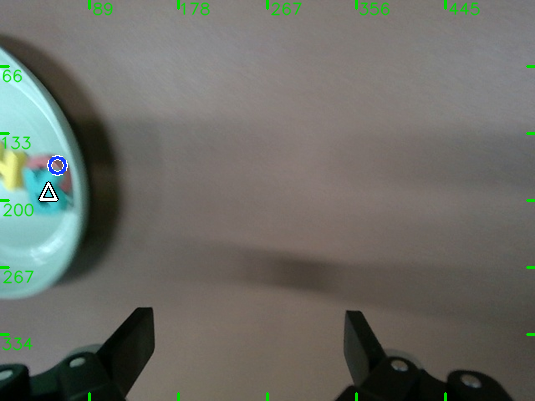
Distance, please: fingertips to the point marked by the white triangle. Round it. About 17cm from the point marked by the white triangle.
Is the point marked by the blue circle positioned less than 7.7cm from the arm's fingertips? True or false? false
